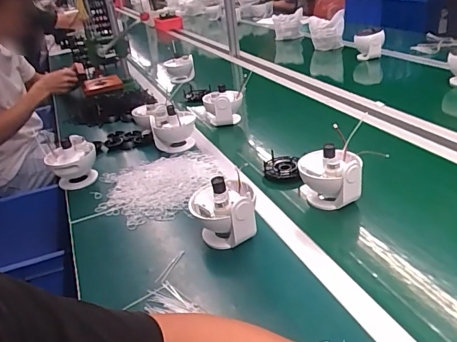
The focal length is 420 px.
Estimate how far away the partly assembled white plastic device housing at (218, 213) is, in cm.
73.8
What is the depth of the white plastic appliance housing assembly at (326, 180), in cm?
83.2
